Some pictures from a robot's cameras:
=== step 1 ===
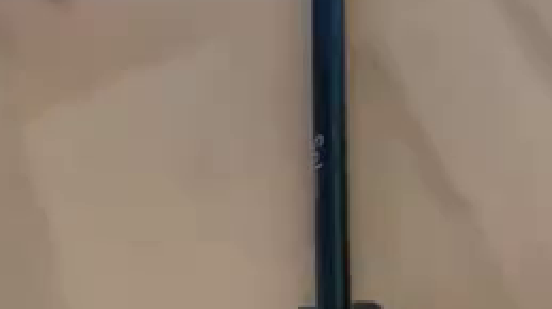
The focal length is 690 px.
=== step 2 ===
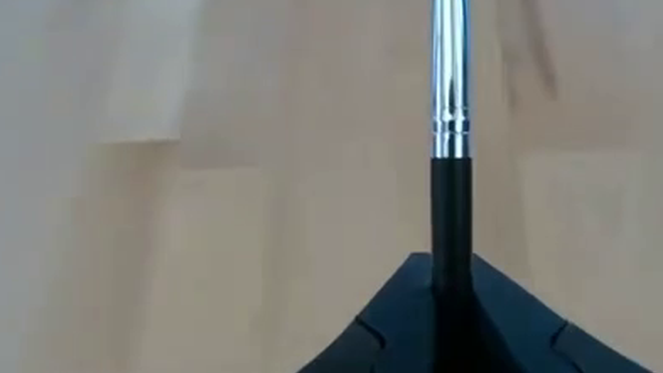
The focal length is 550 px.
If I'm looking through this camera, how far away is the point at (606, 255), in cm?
approximately 18.0 centimeters

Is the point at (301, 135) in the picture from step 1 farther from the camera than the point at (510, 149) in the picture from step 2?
no

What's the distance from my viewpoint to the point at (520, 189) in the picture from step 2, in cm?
approximately 19.6 centimeters

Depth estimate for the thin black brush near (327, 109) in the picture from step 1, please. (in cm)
approximately 11.3 centimeters

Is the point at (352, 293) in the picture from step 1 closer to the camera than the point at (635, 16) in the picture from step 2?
yes

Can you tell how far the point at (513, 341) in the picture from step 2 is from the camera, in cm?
approximately 6.6 centimeters

